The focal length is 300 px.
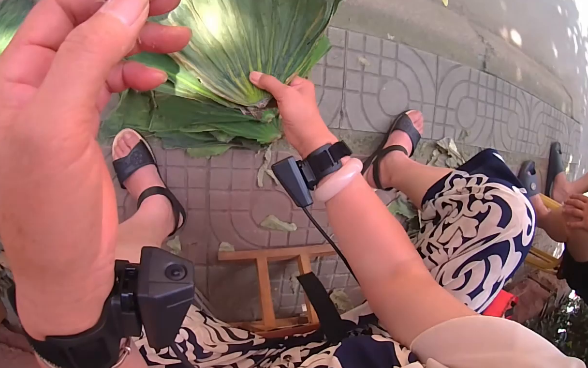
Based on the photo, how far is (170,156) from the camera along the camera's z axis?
59.9 centimetres

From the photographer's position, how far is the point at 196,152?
2.008ft

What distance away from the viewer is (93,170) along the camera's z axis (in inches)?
3.11

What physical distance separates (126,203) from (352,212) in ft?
1.655

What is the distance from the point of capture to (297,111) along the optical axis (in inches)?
14.72

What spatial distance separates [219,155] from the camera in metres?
0.636

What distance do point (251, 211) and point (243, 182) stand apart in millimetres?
71

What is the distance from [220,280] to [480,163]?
2.093 ft

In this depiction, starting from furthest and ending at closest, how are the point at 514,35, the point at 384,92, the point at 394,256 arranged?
the point at 514,35
the point at 384,92
the point at 394,256

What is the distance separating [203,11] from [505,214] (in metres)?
0.470

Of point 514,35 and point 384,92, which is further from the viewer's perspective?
point 514,35

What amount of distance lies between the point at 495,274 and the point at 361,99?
1.689 feet

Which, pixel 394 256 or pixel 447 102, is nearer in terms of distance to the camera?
pixel 394 256

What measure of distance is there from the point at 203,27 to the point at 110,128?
12.70 inches

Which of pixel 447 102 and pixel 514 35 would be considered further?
pixel 514 35

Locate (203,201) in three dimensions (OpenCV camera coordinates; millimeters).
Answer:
(-205, 40, 652)

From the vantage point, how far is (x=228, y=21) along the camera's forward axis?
0.369 meters

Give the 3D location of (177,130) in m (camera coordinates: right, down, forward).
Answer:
(-0.242, -0.112, 0.578)

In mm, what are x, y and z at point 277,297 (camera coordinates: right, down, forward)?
(-41, 315, 782)

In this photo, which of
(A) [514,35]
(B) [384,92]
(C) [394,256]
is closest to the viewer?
(C) [394,256]

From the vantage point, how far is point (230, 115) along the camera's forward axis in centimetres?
56.7

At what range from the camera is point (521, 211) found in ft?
0.886

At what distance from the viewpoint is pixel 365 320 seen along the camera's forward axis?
0.398 metres
